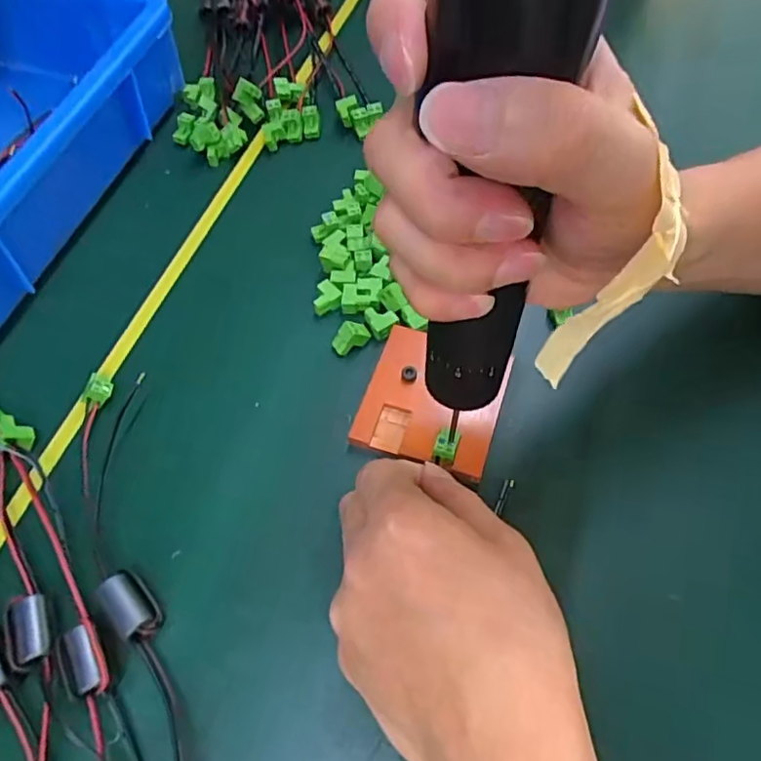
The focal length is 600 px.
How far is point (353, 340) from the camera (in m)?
0.343
